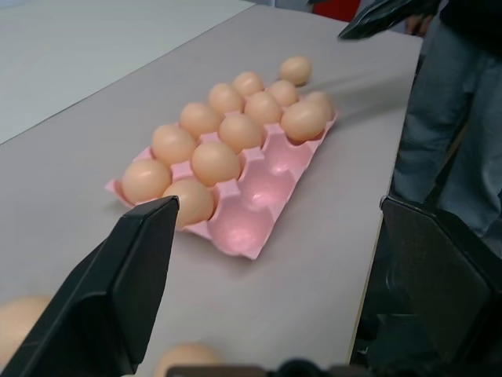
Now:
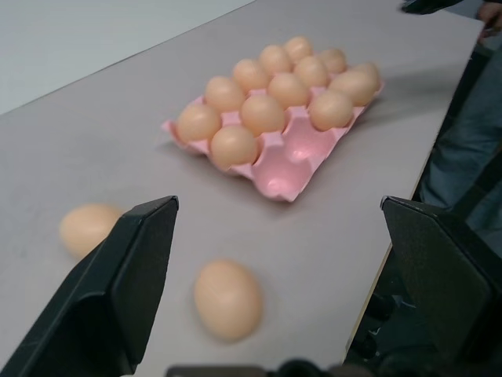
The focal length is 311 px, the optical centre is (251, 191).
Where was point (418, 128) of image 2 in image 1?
[376, 154]
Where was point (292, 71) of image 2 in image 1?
[243, 109]
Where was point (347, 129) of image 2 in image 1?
[305, 167]
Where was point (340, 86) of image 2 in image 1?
[294, 118]
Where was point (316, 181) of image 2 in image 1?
[279, 226]
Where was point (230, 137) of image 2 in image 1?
[182, 193]
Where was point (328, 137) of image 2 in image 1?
[286, 178]
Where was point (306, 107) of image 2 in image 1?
[260, 147]
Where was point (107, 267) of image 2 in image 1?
on the gripper
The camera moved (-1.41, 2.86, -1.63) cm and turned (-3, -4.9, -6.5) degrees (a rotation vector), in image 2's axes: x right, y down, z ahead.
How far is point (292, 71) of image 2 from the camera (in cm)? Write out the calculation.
Match in image 1: (243, 109)
Lens distortion: small
Without the rotation = (243, 109) rotated by (3, 4.9, 6.5) degrees = (280, 92)
Shift in y = 92 - 71 = 21 px
Pixels from centre = 92 - 191 = -99 px
Depth = (focal length · move down - pixels from centre · move ahead) / shift = (311 · 2.86 - (-99) · (-1.63)) / 21 = (889.46 - 161.37) / 21 = 728.09 / 21 = 34.7 cm
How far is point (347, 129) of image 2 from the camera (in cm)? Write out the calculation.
Match in image 1: (305, 167)
Lens distortion: small
Without the rotation = (305, 167) rotated by (3, 4.9, 6.5) degrees = (337, 158)
Shift in y = 158 - 129 = 29 px
Pixels from centre = 158 - 191 = -33 px
Depth = (focal length · move down - pixels from centre · move ahead) / shift = (311 · 2.86 - (-33) · (-1.63)) / 29 = (889.46 - 53.79) / 29 = 835.67 / 29 = 28.8 cm
